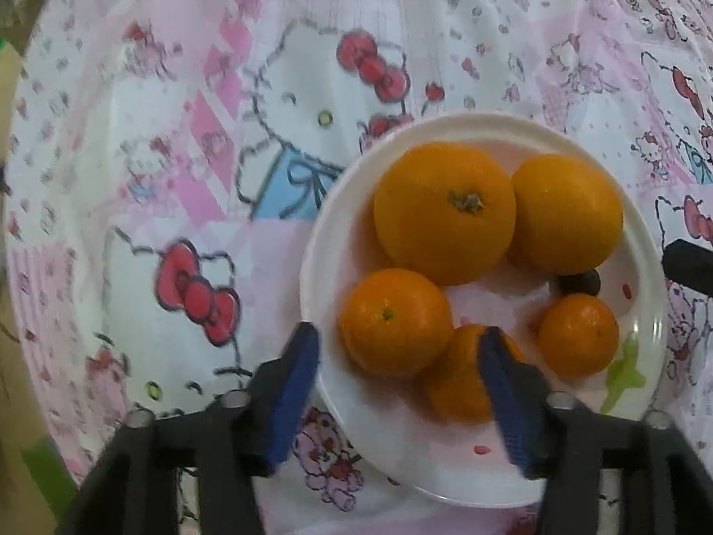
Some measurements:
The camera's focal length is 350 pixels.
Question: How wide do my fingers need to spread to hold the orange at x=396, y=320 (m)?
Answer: 0.043

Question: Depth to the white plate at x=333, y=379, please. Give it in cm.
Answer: 12.7

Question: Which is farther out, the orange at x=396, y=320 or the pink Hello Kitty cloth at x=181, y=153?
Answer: pink Hello Kitty cloth

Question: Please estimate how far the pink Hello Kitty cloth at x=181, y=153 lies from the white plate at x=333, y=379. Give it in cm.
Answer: 12.7

